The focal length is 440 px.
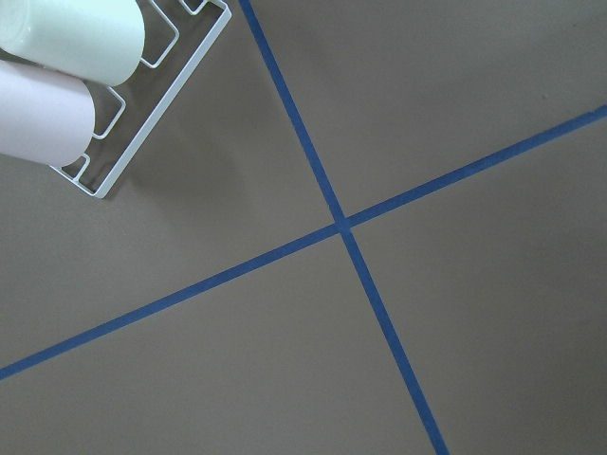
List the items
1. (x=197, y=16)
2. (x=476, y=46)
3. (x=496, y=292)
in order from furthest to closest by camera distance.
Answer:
1. (x=197, y=16)
2. (x=476, y=46)
3. (x=496, y=292)

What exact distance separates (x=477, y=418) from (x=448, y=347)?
6.1 cm

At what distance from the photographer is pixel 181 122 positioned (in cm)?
43.0

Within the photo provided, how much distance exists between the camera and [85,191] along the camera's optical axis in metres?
0.427

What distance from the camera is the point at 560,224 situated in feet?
1.216

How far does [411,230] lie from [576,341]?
0.524ft

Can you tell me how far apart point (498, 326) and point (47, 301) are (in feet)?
1.368

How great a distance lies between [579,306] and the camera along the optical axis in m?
0.362

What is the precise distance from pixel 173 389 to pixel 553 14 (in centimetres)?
48.0

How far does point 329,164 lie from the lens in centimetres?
40.4

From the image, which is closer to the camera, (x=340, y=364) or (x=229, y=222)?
(x=340, y=364)

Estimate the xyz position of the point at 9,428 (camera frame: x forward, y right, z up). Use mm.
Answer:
(421, -284, -191)

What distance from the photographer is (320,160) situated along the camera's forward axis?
40.6 centimetres

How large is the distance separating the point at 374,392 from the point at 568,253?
0.201m

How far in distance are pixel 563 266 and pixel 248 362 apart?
281 millimetres

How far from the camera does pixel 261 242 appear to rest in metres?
0.406

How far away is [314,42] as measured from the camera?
41.9 centimetres

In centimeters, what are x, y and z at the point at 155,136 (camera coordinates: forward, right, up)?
(43.2, -14.6, 9.2)

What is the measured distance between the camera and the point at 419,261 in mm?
384

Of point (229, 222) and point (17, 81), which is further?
point (229, 222)

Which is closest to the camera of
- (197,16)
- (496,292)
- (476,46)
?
(496,292)

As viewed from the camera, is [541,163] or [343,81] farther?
[343,81]

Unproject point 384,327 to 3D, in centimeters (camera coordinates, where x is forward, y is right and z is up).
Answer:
(38.2, 7.0, -8.4)
